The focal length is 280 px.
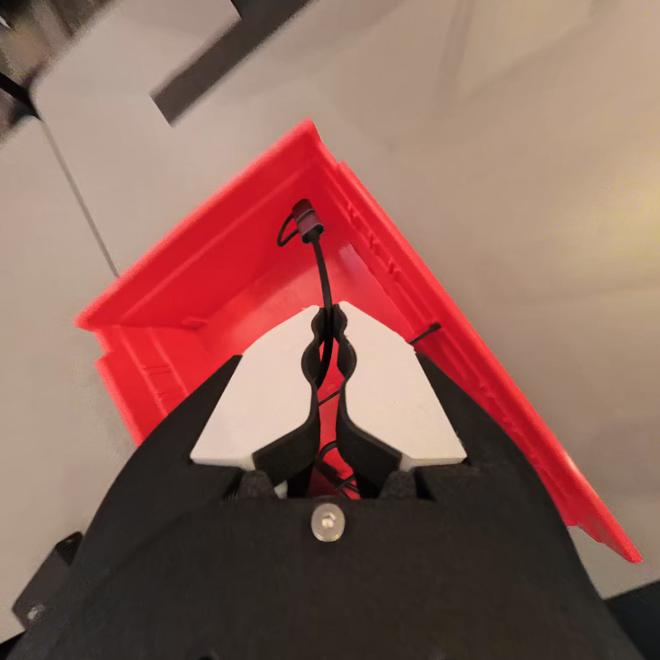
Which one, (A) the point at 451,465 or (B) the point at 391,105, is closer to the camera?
(A) the point at 451,465

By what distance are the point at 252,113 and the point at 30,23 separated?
6.847ft

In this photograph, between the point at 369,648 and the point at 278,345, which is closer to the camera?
the point at 369,648

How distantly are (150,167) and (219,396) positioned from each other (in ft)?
1.17

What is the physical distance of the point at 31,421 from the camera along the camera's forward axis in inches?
13.54

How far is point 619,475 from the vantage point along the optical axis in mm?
211

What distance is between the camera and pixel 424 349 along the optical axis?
233mm

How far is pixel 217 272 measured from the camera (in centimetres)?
23.4

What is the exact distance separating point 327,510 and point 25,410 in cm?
48.6

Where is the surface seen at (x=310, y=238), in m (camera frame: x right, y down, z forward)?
(-0.011, -0.052, 0.156)

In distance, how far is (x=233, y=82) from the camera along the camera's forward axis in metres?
0.29

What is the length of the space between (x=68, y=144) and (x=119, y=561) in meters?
0.49

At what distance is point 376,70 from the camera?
262mm

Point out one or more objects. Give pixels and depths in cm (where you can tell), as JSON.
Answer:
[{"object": "red bin", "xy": [221, 271], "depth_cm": 23.7}, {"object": "plug", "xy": [308, 221], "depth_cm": 16.2}, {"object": "thin black cable", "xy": [324, 275]}]

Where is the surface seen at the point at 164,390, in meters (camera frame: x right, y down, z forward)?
(-0.130, 0.048, 0.219)

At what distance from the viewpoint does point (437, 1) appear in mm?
252

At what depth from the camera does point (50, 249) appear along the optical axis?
344 millimetres

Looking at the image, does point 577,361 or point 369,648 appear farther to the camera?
point 577,361
